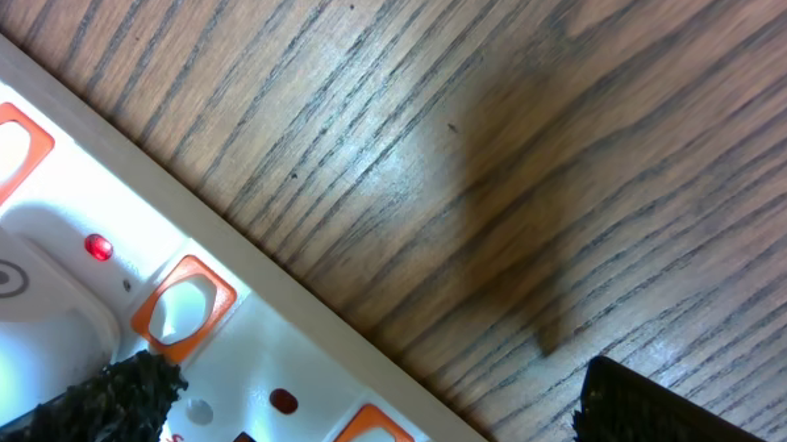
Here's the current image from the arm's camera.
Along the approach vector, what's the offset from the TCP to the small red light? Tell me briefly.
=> About 12 millimetres along the axis.
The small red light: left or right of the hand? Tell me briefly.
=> Easy: left.
